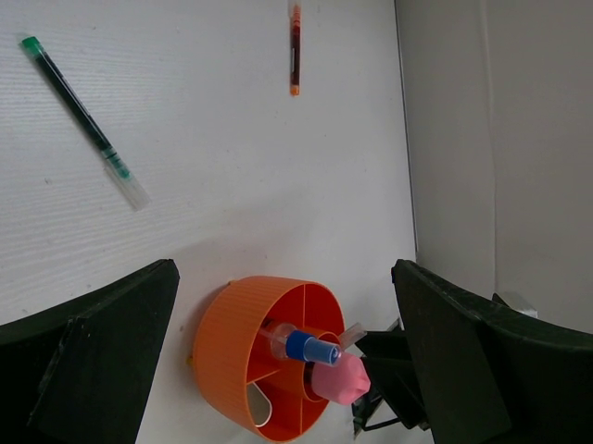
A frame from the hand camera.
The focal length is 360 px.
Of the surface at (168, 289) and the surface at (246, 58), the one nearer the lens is the surface at (168, 289).
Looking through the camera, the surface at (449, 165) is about 78.3 centimeters away.
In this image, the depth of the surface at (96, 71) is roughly 28.4 centimeters.
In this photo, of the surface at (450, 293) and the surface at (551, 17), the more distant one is the surface at (551, 17).
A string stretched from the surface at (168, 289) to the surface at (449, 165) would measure 76.2 centimeters.
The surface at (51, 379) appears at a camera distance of 7.5 centimeters.
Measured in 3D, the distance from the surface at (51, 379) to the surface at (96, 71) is 28.3 centimeters.
